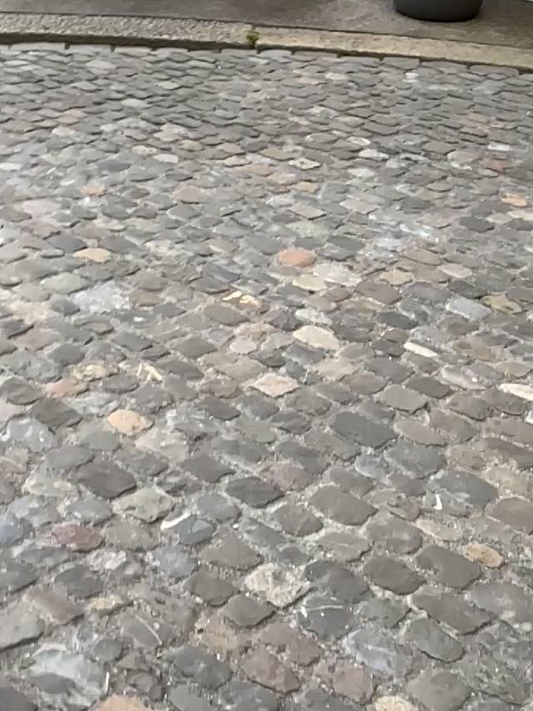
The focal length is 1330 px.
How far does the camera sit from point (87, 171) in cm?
415

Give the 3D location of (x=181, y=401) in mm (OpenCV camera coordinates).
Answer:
(-183, 97, 2893)

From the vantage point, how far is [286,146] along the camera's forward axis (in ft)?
14.6

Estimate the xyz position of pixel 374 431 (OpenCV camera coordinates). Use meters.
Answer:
(0.23, 0.16, 2.83)

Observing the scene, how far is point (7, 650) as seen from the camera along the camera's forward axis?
218 centimetres

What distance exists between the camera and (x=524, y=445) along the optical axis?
9.23ft

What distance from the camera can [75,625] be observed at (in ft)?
7.33

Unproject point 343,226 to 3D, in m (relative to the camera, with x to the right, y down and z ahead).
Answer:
(0.22, -0.37, 3.83)

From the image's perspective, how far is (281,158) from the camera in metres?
4.33

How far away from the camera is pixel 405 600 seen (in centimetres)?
234

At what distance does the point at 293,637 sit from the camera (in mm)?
2242

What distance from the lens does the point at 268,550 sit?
245 centimetres
